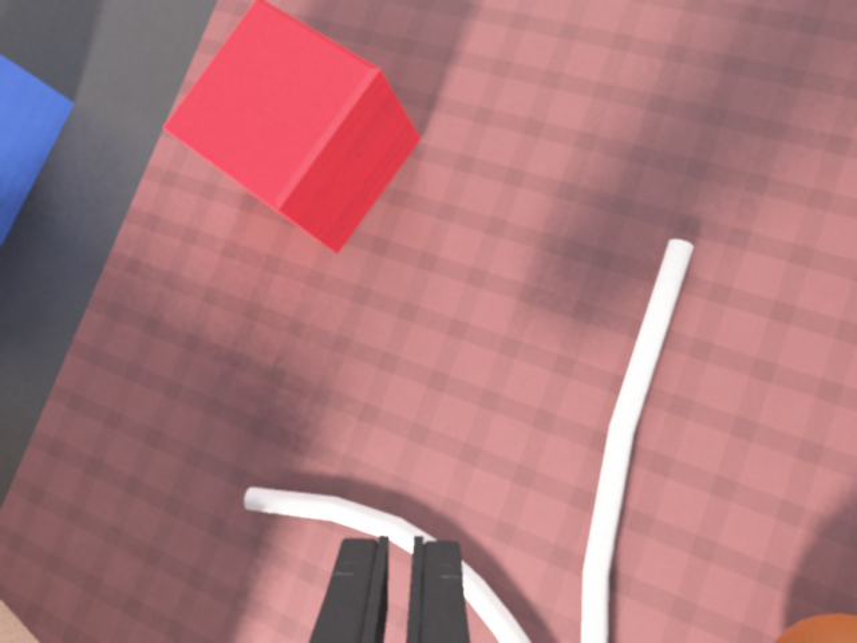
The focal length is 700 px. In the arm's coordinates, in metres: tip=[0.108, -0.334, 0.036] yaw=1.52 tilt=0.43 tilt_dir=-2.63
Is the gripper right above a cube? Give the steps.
Cube: pixel (297, 123)
Going straight down, the gripper lands at: (455, 541)
Error right in the image: about -0.027 m
Error up in the image: about 0.085 m
Image right, in the arm's axes = (cos(yaw), sin(yaw)) = (cos(1.52), sin(1.52)) = (0.051, 0.999)
Image up, in the arm's axes = (-sin(yaw), cos(yaw)) = (-0.999, 0.051)
Move = error right * image right + error up * image up = -0.027 * (0.051, 0.999) + 0.085 * (-0.999, 0.051) = (-0.086, -0.023) m
Goal = tip + move = (0.108, -0.334) + (-0.086, -0.023) = (0.022, -0.357) m
Length of the move = sqrt((-0.086)^2 + (-0.023)^2) = 0.089 m
Lined up (within 0.02 m)? 0.089 >= 0.02, so no
